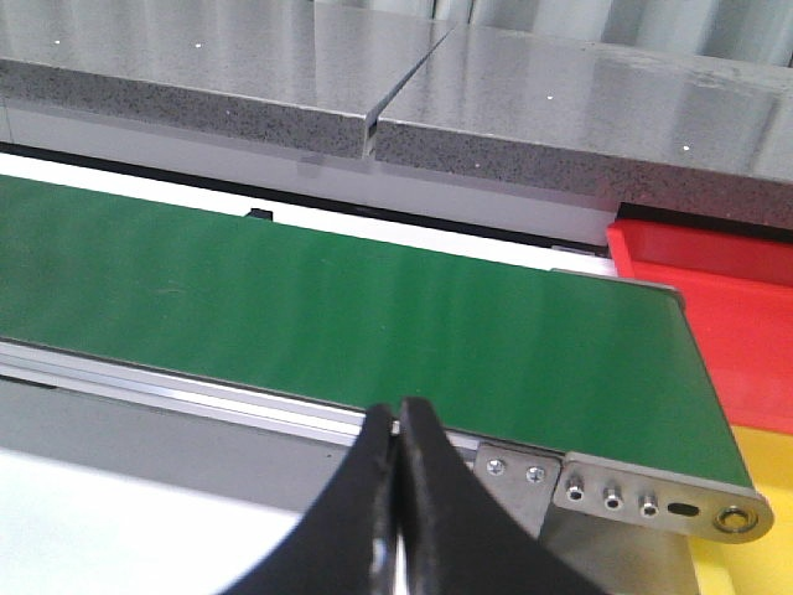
**Question:** Check whether the green conveyor belt at (554,360) sits less than 30 centimeters away from the jaw tips.
[1] Yes
[2] No
**Answer:** 1

